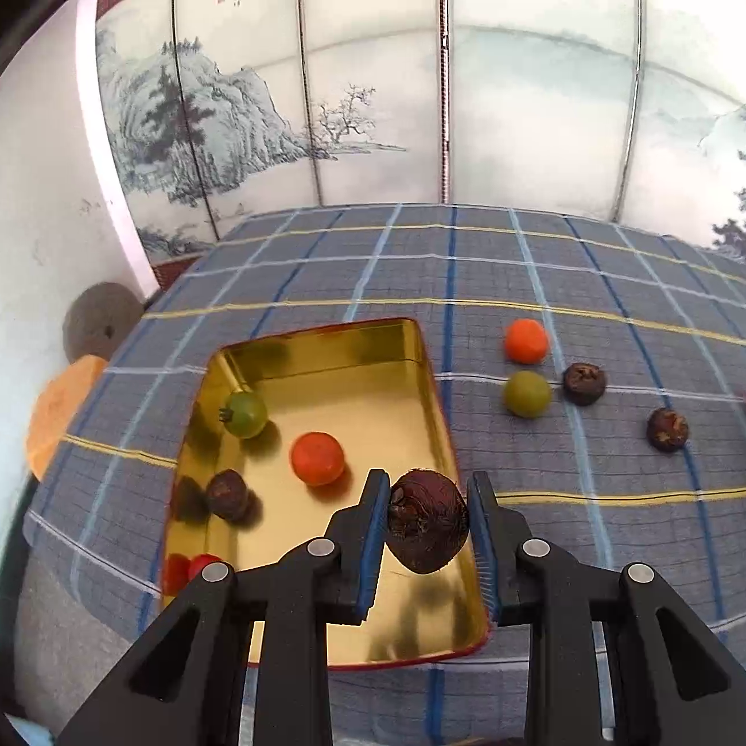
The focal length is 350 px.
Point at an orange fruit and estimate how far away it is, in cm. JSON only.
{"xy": [316, 457], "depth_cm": 21.6}
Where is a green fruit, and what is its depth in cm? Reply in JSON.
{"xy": [527, 393], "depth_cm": 25.0}
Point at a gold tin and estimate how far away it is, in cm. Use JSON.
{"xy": [368, 338], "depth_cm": 28.2}
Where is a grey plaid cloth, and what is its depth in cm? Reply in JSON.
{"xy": [540, 270], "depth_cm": 42.2}
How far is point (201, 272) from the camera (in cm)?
46.7
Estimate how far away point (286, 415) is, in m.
0.273
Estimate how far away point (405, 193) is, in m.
0.921
